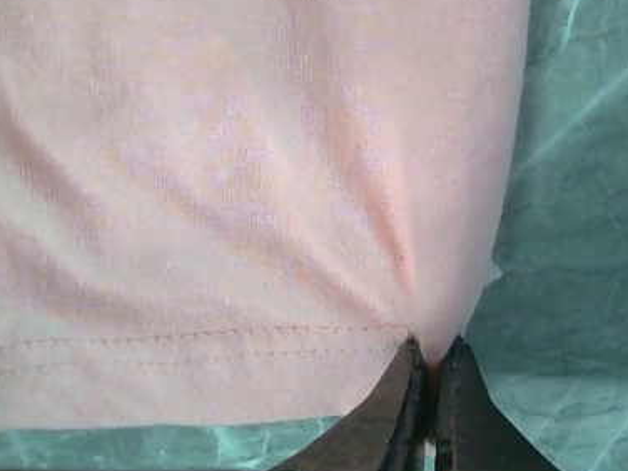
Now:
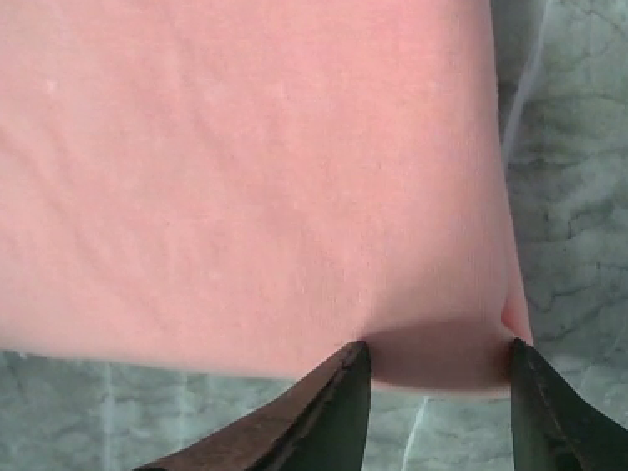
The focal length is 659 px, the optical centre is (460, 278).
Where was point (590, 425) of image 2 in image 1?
on the gripper
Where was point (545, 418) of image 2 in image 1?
on the gripper
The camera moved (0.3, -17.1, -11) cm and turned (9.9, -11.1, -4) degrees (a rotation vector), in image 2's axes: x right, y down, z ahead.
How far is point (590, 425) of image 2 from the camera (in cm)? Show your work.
Same point in image 1: it moves with the camera, so can't triangulate
Depth by eye: about 9.7 cm
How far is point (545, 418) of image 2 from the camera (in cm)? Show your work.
Same point in image 1: it moves with the camera, so can't triangulate
Depth by eye: about 9.9 cm
